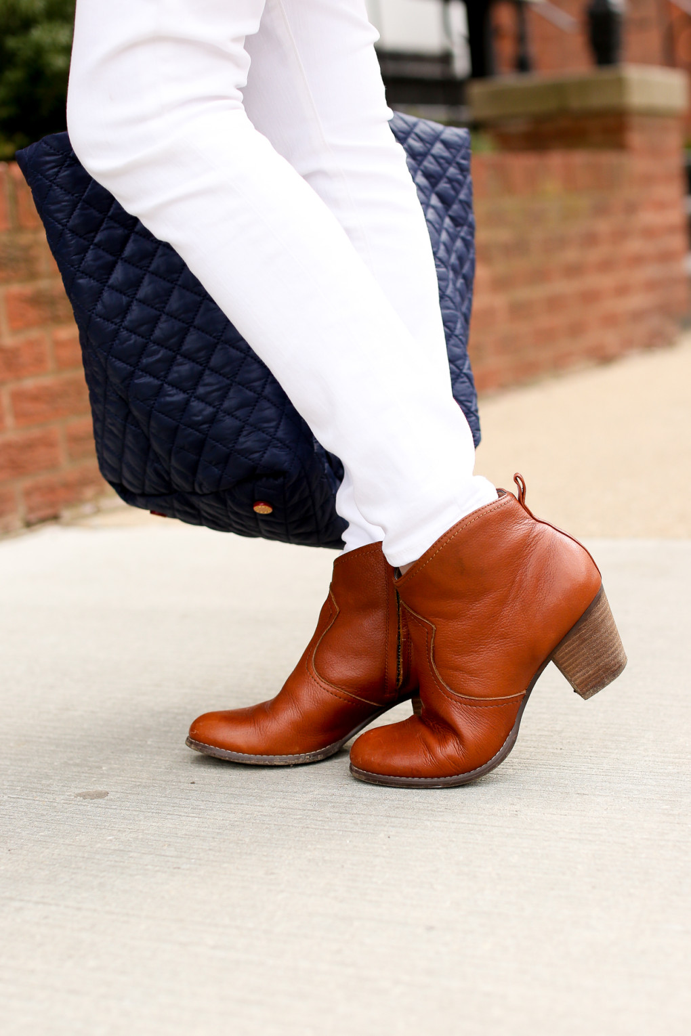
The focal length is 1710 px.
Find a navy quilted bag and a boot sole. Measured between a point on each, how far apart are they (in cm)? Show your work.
Navy quilted bag: pixel (203, 365), depth ~ 149.5 cm
Boot sole: pixel (574, 663), depth ~ 148.2 cm
Offset across the image ~ 41.4 cm
Depth offset = 149.5 - 148.2 = 1.3 cm
Total distance = sqrt(offset across the image**2 + depth offset**2) = sqrt(41.4**2 + 1.3**2) = 41.4 cm
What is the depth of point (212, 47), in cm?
135.2
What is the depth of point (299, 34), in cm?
147.2
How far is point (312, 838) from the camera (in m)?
1.394
